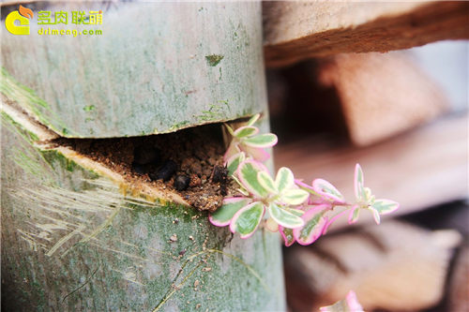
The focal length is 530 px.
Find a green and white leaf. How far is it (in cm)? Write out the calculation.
Location: (228, 211)
Opposite edges: (211, 222), (249, 198)
Span in the image = √((249 − 211)² + (222 − 198)²) = 45 px
Physical span ≈ 1.7 cm
Distance = focal length × physical span ÷ span in the image = 530 × 1.7 ÷ 45 = 20.0 cm
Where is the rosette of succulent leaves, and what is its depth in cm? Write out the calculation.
Location: (284, 195)
Opposite edges: (230, 174), (378, 223)
Span in the image = √((378 − 230)² + (223 − 174)²) = 156 px
Physical span ≈ 6.0 cm
Distance = focal length × physical span ÷ span in the image = 530 × 6.0 ÷ 156 = 20.4 cm
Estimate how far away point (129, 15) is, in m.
0.18
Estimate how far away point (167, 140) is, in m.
0.22
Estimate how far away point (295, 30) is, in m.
0.23
